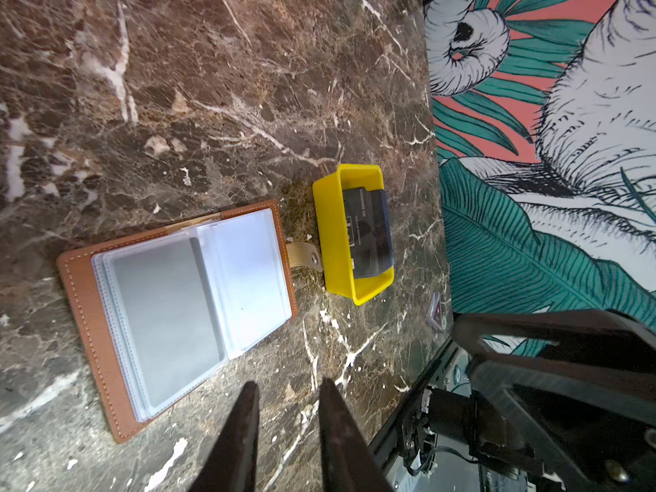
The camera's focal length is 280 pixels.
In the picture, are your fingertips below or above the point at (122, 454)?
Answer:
The fingertips appear above the point at (122, 454) in the picture.
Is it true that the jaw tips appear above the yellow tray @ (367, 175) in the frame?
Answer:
No.
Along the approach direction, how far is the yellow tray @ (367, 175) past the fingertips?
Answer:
About 257 mm.
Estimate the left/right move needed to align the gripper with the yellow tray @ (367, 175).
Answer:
99 mm to the right or so.
